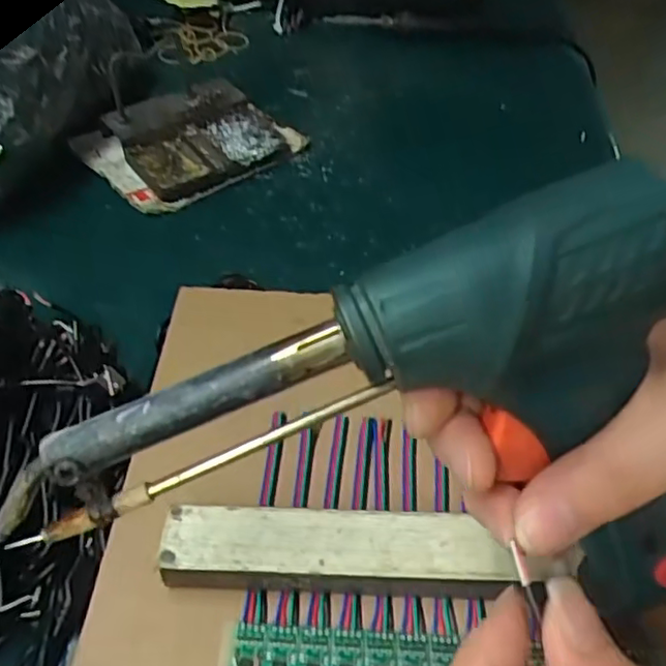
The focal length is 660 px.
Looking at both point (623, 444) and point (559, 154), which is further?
point (559, 154)

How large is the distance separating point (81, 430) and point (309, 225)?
0.32 metres

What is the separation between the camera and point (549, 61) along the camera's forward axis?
0.66 metres

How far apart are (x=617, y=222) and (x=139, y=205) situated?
0.38m

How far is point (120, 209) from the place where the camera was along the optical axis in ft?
1.54

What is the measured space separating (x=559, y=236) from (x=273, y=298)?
0.23m

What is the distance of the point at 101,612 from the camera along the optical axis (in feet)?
0.82

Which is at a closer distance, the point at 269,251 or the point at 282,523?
the point at 282,523

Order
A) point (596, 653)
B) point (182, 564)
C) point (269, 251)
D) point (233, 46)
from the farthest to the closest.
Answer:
point (233, 46)
point (269, 251)
point (182, 564)
point (596, 653)

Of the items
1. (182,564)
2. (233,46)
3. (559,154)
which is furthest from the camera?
(559,154)

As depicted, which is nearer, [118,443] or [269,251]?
[118,443]

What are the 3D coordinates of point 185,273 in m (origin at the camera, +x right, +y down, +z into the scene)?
(-0.096, -0.039, 0.429)

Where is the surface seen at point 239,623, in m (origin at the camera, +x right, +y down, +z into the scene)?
(-0.035, 0.110, 0.249)

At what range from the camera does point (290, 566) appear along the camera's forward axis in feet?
0.81

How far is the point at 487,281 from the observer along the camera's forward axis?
0.16 metres

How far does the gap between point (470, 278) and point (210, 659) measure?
17.5 centimetres

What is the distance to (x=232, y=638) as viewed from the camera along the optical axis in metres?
0.24

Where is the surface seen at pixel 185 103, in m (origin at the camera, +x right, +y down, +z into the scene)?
(-0.115, -0.179, 0.514)

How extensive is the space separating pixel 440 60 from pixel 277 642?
0.58m

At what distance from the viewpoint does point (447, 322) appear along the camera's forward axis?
0.16 meters

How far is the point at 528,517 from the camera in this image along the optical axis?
0.17 meters

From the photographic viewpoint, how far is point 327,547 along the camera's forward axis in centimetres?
25.3

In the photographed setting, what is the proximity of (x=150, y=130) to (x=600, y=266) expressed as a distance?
42.1cm
